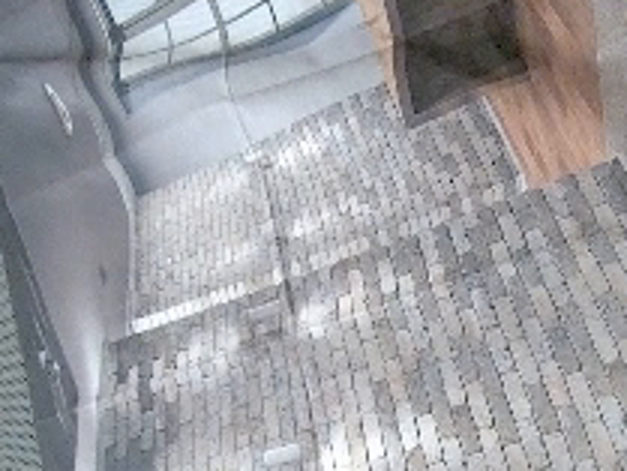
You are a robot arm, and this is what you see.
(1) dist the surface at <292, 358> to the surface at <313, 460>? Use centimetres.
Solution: 9.5 cm.
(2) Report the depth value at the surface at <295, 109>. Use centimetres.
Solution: 72.1 cm.
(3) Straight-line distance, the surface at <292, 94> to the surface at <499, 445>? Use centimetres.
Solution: 37.7 cm.
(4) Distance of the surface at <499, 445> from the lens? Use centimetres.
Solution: 55.8 cm.
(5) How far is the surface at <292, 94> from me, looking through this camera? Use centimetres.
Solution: 72.6 cm.
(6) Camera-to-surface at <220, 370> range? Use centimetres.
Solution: 73.4 cm.
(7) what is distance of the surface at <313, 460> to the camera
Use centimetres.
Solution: 65.8 cm.
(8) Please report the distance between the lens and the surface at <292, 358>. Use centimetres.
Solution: 68.9 cm.
